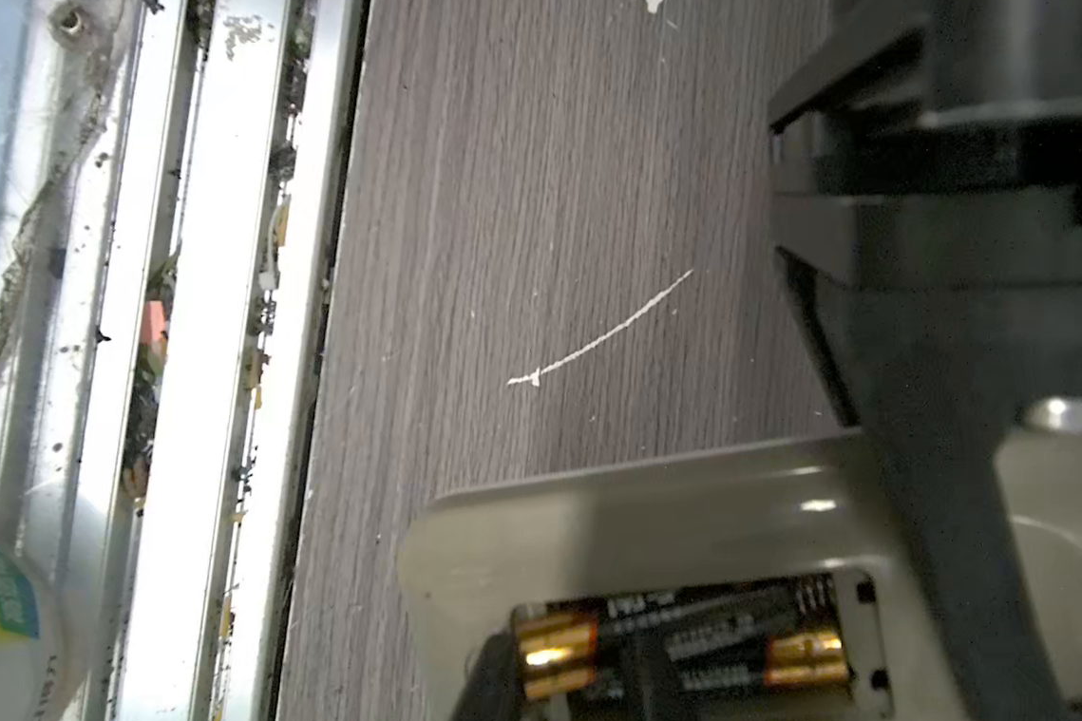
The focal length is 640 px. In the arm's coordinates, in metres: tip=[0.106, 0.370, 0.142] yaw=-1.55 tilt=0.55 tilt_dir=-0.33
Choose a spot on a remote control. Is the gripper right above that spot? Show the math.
Remote control: at (645, 522)
Spot straight below the gripper: (560, 643)
Offset right in the picture ≈ 0.012 m
Offset up in the picture ≈ 0.018 m
Picture right, in the arm's axes = (cos(yaw), sin(yaw)) = (cos(-1.55), sin(-1.55)) = (0.021, -1.000)
Picture up, in the arm's axes = (-sin(yaw), cos(yaw)) = (1.000, 0.021)
Move = offset right · picture right + offset up · picture up = 0.012 · (0.021, -1.000) + 0.018 · (1.000, 0.021) = (0.018, -0.012) m
New position = tip + move = (0.106, 0.370) + (0.018, -0.012) = (0.124, 0.358) m
Length of the move = √(0.018² + (-0.012)²) = 0.022 m
Lined up (within 0.02 m)? 0.022 ≥ 0.02, so no
